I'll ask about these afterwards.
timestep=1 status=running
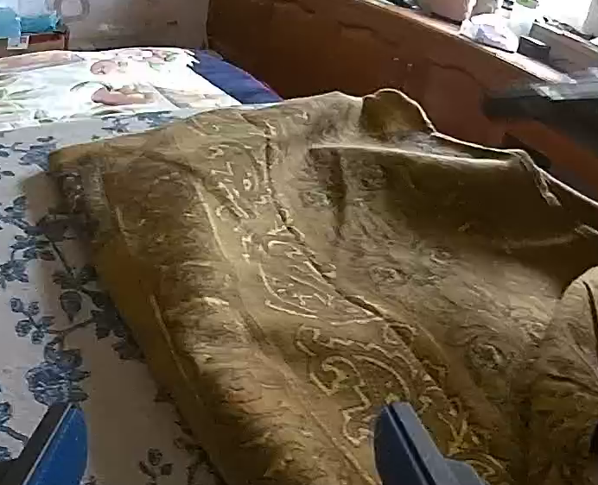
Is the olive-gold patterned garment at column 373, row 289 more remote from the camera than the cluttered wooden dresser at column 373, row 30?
nope
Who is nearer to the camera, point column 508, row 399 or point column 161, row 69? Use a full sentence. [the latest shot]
Comparing point column 508, row 399 and point column 161, row 69, the smaller distance from the camera belongs to point column 508, row 399.
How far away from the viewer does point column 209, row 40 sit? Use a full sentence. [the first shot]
From where the picture was taken, point column 209, row 40 is about 2247 millimetres away.
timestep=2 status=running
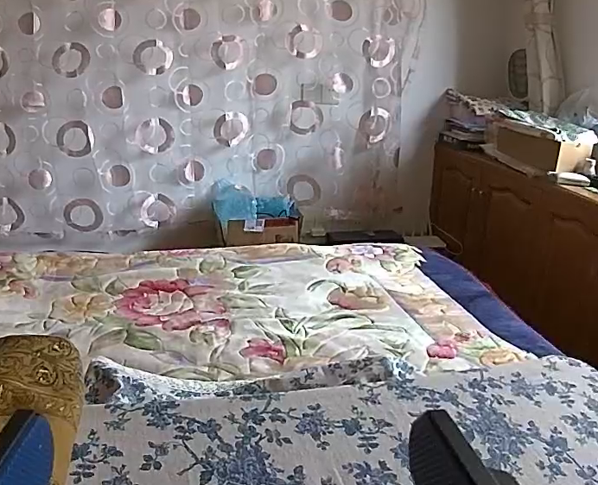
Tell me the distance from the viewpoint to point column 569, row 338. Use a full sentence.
From the viewpoint of this photo, point column 569, row 338 is 1645 millimetres away.
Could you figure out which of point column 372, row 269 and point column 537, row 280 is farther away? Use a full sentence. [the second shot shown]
In terms of distance to the camera, between point column 372, row 269 and point column 537, row 280 the larger belongs to point column 537, row 280.
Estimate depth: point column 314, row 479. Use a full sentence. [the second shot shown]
Measured from the camera, point column 314, row 479 is 356 millimetres away.
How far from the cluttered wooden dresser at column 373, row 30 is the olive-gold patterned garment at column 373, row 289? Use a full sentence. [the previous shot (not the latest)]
The direct distance between the olive-gold patterned garment at column 373, row 289 and the cluttered wooden dresser at column 373, row 30 works out to 1553 millimetres.
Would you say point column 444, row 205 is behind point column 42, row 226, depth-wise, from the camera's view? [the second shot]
yep
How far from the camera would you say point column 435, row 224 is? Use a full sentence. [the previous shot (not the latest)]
The z-distance from the camera to point column 435, row 224 is 314 millimetres.
